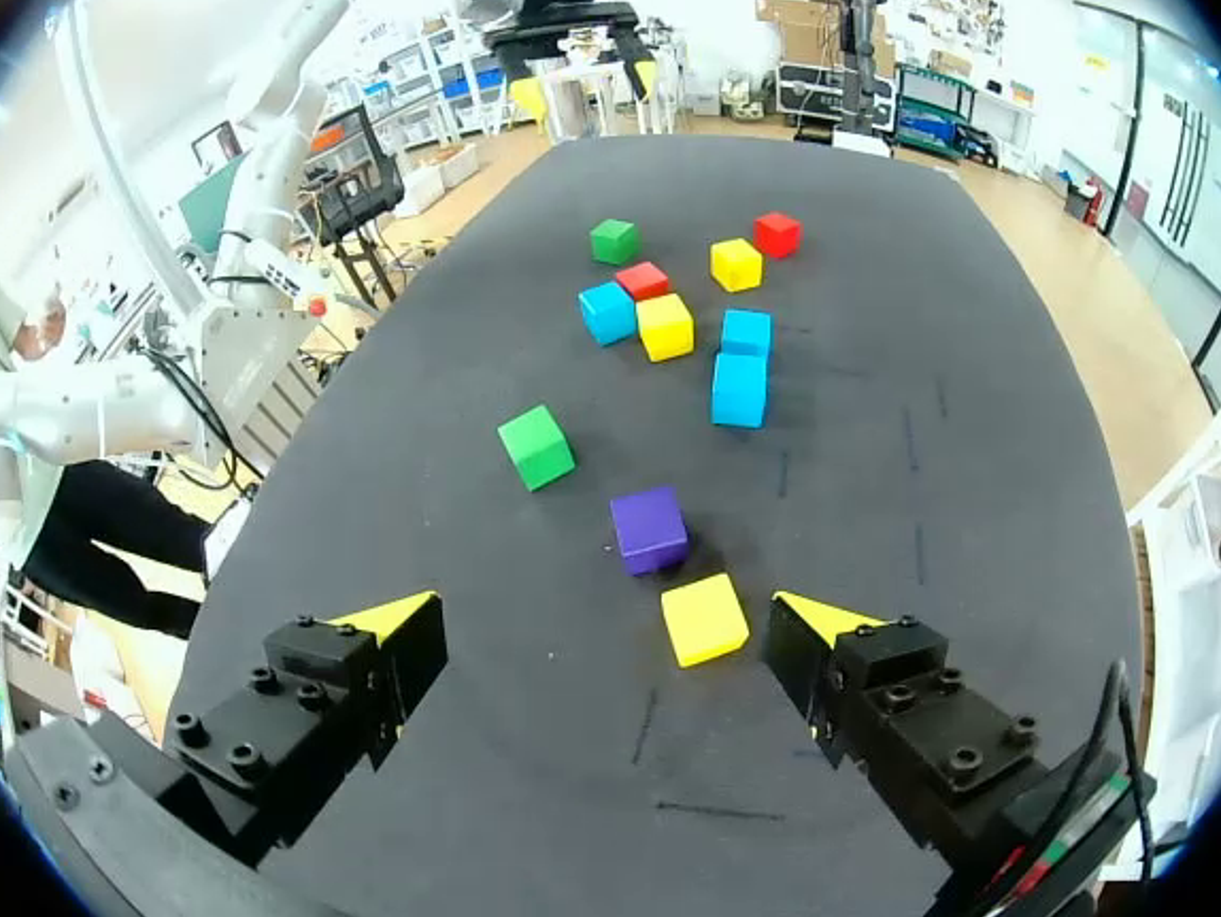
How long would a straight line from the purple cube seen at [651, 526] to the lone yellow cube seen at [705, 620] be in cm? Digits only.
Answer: 4.9
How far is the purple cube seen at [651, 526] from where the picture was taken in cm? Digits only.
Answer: 19.9
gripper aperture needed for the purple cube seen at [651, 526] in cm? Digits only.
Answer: 3.0
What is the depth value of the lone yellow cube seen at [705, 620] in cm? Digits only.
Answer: 17.0
